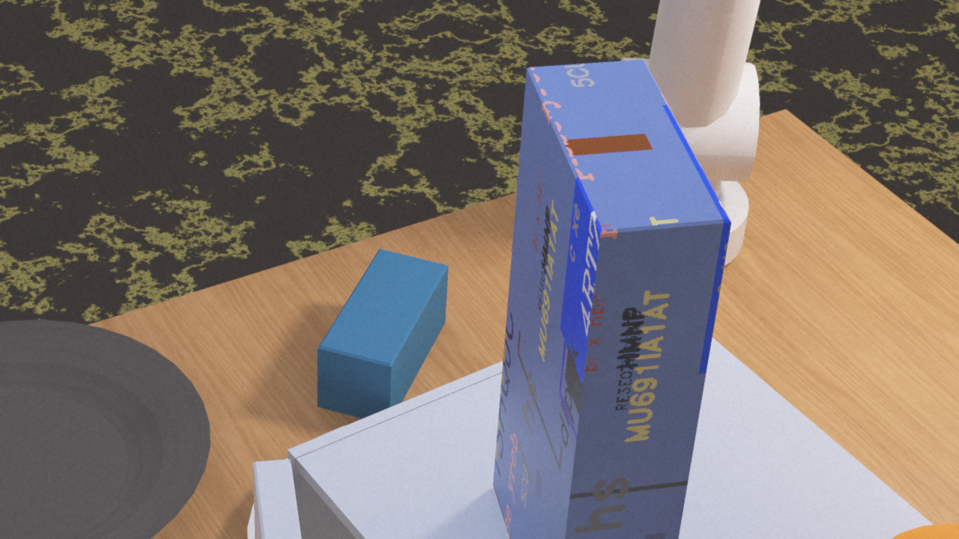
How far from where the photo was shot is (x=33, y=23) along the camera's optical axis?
286.2 centimetres

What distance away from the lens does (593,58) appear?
2870 mm

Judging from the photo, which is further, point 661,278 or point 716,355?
point 716,355

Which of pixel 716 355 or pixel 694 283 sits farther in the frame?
pixel 716 355

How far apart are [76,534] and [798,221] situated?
54.0 centimetres

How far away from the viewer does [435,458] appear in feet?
2.344

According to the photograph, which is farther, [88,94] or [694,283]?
[88,94]

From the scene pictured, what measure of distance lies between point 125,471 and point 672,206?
59.2 centimetres

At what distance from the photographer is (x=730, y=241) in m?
1.228

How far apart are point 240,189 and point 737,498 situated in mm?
1902

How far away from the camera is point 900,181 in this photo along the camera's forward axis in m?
2.653

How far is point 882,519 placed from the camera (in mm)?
702

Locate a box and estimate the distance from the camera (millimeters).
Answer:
(604, 309), 544 millimeters

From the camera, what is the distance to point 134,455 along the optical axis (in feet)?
3.498

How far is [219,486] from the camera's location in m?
1.058

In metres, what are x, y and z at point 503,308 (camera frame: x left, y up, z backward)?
(-0.015, -0.024, -1.198)

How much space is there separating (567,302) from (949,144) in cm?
226.9

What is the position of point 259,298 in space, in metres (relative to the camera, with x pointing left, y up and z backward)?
(0.138, -0.018, -1.192)
